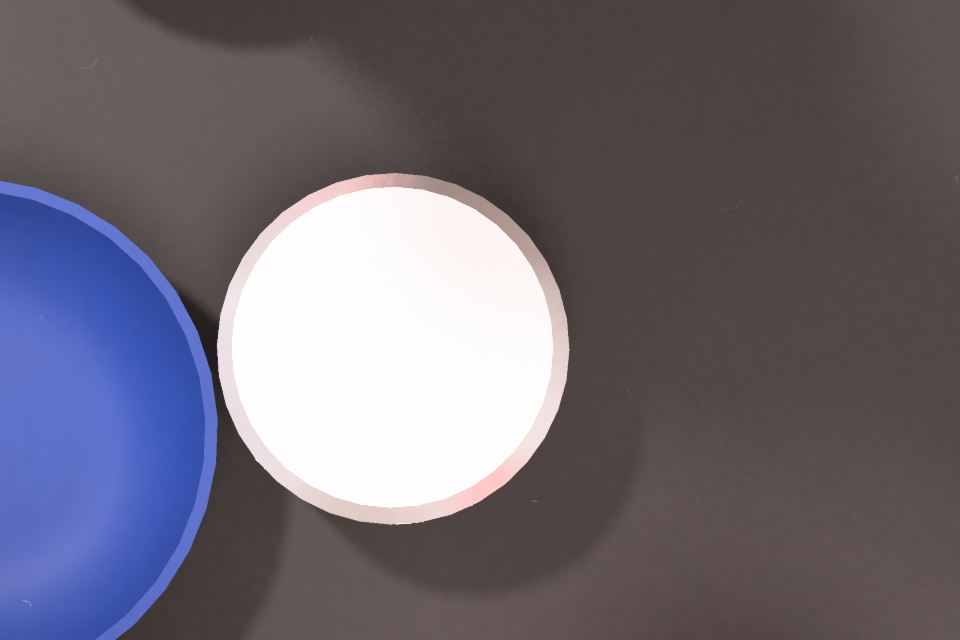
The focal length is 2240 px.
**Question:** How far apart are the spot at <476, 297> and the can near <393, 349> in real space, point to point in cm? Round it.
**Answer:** 2 cm

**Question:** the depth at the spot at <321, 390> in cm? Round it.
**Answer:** 54 cm

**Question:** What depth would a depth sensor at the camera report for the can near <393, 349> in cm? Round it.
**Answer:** 54 cm

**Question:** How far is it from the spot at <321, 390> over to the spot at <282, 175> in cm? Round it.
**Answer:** 7 cm

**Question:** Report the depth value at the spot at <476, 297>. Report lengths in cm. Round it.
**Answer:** 54 cm

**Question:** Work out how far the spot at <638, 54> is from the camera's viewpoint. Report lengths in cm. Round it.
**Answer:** 58 cm

